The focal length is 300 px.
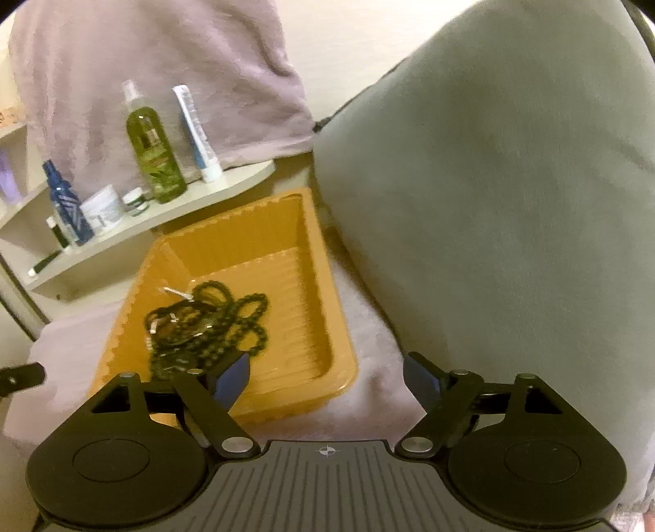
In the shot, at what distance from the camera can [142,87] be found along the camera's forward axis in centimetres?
28.4

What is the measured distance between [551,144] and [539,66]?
0.132 ft

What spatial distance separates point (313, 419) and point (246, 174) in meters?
0.28

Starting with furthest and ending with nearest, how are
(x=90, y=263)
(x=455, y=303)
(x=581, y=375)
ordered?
(x=90, y=263) → (x=455, y=303) → (x=581, y=375)

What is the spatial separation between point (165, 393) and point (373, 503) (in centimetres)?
6.7

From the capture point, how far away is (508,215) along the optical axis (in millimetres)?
129

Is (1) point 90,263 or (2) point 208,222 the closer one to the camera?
(2) point 208,222

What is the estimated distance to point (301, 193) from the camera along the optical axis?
33.4 cm

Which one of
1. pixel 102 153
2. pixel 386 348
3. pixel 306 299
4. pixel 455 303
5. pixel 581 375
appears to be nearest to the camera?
pixel 581 375

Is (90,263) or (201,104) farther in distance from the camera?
(90,263)

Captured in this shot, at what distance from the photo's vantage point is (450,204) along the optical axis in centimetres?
15.7

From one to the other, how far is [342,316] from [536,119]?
151mm

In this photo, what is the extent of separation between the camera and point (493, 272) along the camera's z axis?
14.4 centimetres

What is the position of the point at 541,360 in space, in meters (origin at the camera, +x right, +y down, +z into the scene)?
(0.114, 0.041, 0.130)

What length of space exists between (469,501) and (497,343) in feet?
0.45

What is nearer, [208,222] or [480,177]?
[480,177]

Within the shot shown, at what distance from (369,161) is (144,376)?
0.26 meters

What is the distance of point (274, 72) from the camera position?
314 millimetres

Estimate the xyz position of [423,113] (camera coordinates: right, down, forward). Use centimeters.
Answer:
(5.8, -10.3, 15.8)

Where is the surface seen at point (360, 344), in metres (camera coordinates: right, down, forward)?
(0.027, 0.049, 0.241)

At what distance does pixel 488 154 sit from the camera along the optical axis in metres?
0.13

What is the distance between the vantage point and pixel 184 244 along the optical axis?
34.6 centimetres

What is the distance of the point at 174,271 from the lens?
0.34 meters
